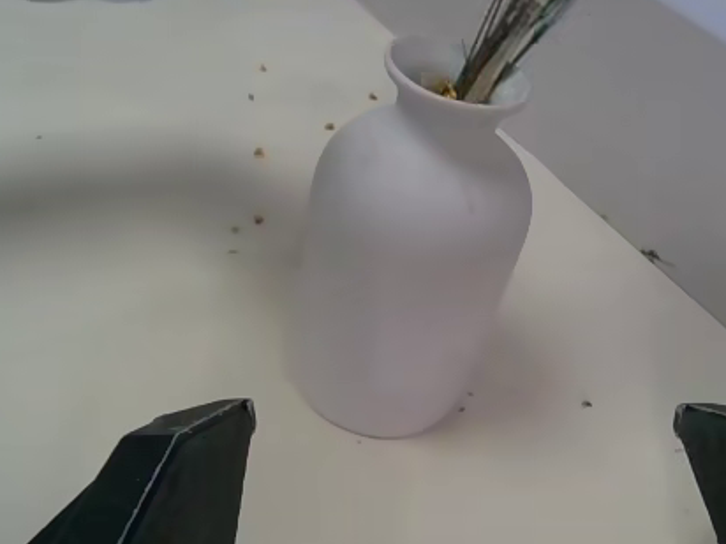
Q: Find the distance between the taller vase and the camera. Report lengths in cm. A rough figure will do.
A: Approx. 22 cm.
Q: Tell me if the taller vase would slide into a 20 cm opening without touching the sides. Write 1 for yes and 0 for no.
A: 1
